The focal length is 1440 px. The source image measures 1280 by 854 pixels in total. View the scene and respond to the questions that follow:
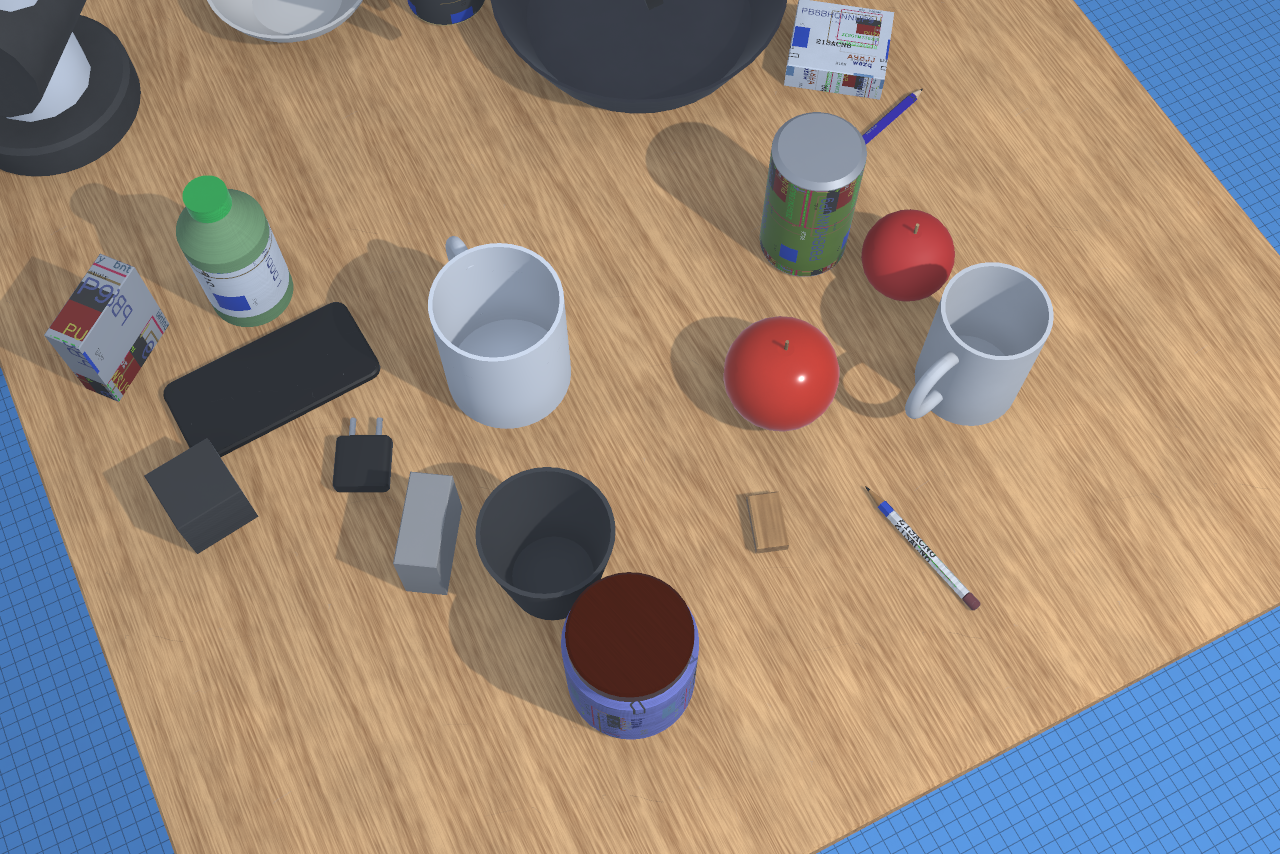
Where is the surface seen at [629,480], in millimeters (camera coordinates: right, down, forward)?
(-7, 38, 1021)

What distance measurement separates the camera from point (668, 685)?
0.857m

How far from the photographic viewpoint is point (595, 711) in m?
0.894

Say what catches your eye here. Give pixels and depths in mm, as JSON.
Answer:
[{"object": "cup", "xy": [545, 538], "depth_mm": 999}, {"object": "box", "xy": [428, 533], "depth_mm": 943}]

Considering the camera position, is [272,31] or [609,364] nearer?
[609,364]

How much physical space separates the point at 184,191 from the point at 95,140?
0.649 ft

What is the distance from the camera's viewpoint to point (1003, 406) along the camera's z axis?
3.352 ft

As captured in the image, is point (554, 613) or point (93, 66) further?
point (93, 66)

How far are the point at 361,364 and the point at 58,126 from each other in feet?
1.024

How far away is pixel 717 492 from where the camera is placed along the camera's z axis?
3.338ft

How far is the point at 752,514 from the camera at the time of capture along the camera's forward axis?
998 millimetres

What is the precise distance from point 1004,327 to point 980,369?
0.287ft

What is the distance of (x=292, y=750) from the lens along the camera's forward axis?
94.1cm

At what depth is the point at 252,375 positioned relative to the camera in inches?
41.26

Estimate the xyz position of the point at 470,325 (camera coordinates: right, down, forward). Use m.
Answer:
(-0.125, -0.075, 1.058)

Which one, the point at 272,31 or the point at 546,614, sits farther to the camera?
the point at 272,31

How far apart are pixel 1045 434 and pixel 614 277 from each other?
33.8cm

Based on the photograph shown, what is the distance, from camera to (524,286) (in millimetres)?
1024
